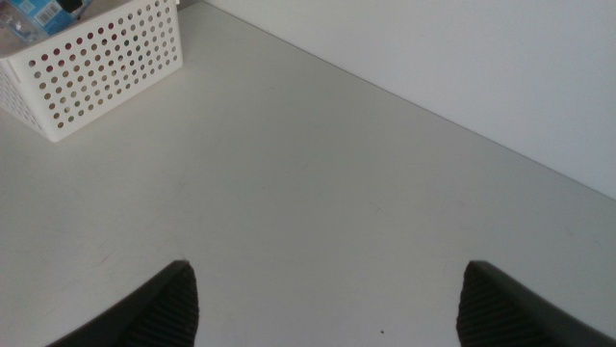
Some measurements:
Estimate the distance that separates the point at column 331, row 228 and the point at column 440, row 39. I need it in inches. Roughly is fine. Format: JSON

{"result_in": 12}

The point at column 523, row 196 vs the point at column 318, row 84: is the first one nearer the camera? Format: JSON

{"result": true}

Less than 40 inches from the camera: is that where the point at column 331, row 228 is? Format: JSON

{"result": true}

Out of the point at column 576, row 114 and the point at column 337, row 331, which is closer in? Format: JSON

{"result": "point at column 337, row 331"}

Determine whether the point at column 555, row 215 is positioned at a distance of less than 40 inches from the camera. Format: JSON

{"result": true}

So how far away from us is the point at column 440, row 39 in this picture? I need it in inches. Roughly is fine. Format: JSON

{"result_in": 23}

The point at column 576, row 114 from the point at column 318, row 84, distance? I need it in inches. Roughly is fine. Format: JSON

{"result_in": 14}

